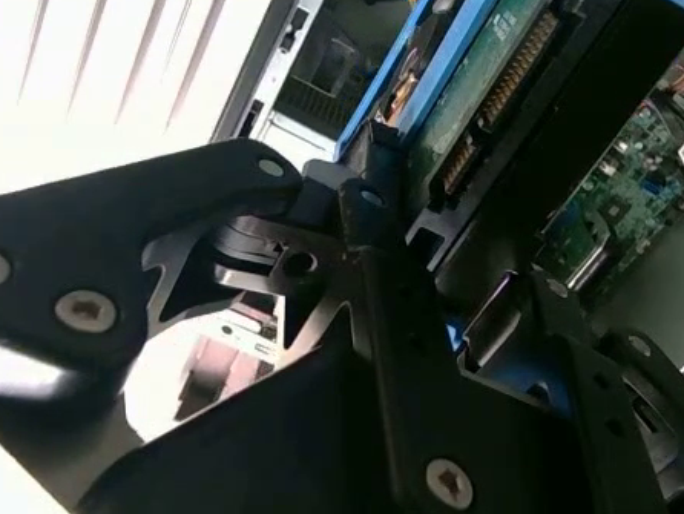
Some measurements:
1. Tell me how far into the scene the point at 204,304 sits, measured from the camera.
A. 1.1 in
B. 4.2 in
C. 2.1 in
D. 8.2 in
B
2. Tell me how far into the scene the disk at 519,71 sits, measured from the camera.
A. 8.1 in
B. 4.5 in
B
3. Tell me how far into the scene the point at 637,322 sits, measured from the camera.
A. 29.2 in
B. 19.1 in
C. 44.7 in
B
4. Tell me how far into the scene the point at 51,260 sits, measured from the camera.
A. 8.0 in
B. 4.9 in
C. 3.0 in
C
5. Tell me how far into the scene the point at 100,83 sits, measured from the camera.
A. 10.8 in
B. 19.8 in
B
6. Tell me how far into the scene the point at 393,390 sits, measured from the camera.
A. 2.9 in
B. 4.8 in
A
